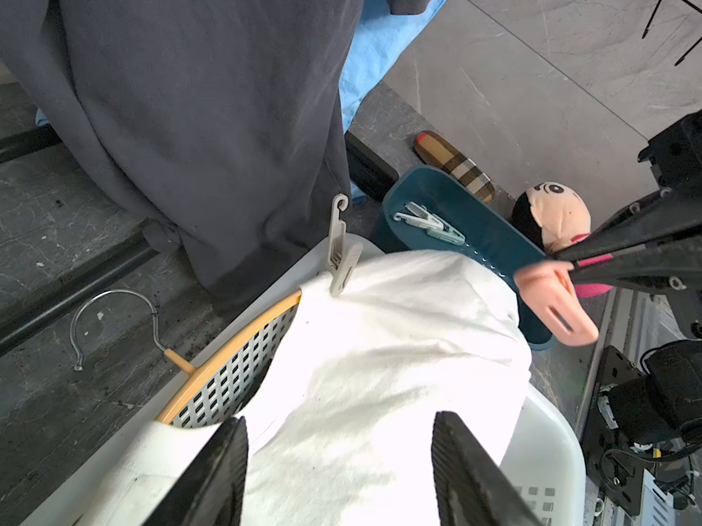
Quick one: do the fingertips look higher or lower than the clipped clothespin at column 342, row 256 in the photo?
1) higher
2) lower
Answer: 2
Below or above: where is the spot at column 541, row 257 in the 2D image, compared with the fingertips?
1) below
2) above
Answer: 2
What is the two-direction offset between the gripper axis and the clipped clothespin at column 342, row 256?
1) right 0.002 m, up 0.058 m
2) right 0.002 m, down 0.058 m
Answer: 2
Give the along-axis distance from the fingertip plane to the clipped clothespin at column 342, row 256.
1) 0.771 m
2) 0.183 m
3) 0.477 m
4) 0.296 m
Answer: 2
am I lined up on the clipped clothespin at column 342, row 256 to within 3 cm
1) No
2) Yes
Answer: 1
